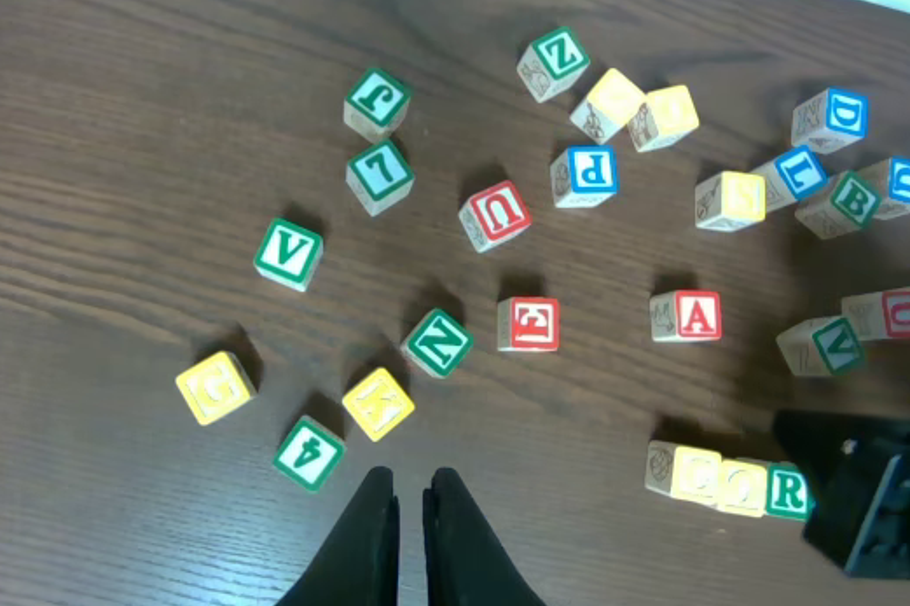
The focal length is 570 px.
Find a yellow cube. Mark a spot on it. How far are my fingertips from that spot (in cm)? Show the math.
Where the fingertips would meet: at (401, 499), depth ≈ 9.5 cm
Yellow cube: at (378, 404), depth ≈ 31.5 cm
Forward = object depth − fingertip depth = 31.5 − 9.5 = 22.0 cm
Right of the fingertips ≈ -1.5 cm
Down from the fingertips ≈ 2.5 cm
Total distance = √(forward² + right² + down²) = √(22.0² + (-1.5)² + 2.5²) = 22.2 cm
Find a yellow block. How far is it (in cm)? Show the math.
Location: (743, 481)
Opposite edges: (740, 513), (745, 463)
Span in pixels = √((745 − 740)² + (513 − 463)²) = 50 px
True span ≈ 3.0 cm
Depth = focal length × true span ÷ span in pixels = 570 × 3.0 ÷ 50 = 34.2 cm
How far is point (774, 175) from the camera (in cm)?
37.0
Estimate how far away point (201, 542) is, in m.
0.322
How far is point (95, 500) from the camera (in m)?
0.318
